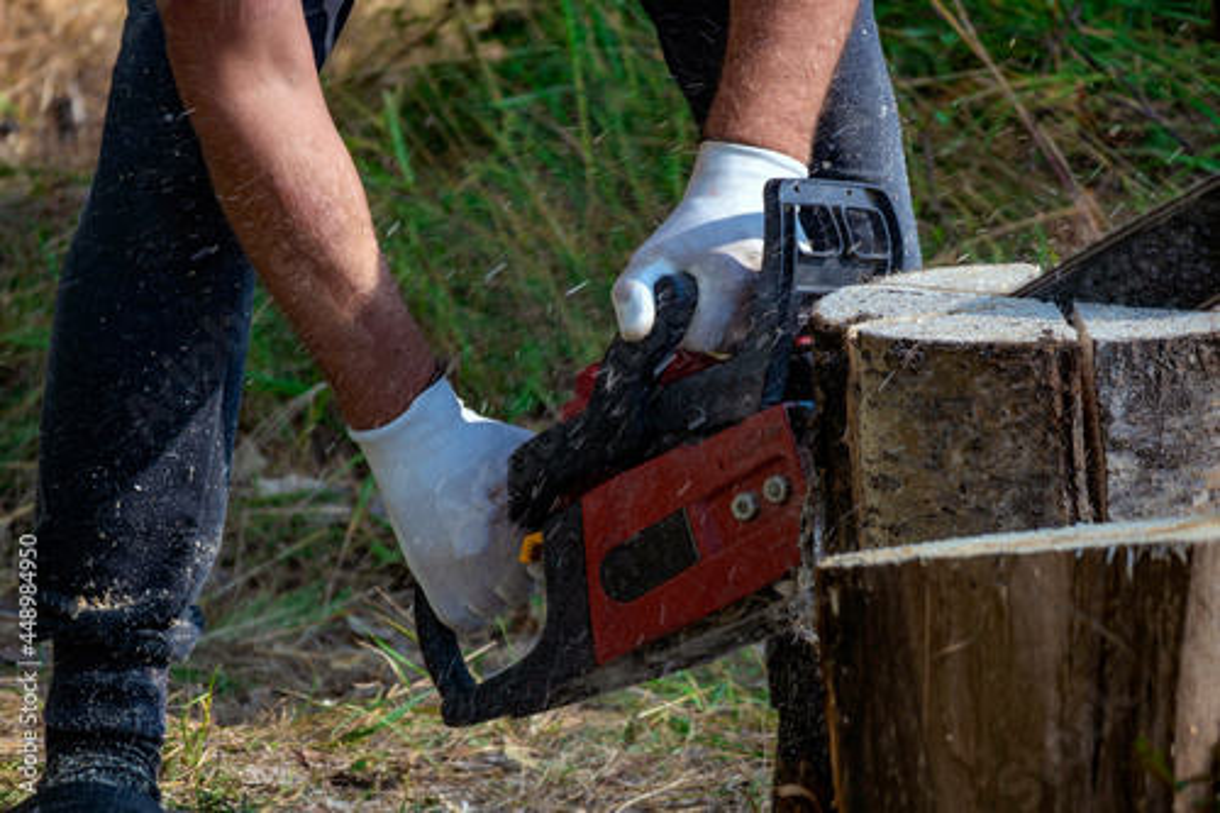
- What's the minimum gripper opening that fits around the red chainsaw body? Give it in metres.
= 0.11
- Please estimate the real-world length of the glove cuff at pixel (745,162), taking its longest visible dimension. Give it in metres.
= 0.08
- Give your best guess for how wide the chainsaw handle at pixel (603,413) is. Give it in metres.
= 0.05
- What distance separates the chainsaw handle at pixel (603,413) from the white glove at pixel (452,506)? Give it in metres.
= 0.16
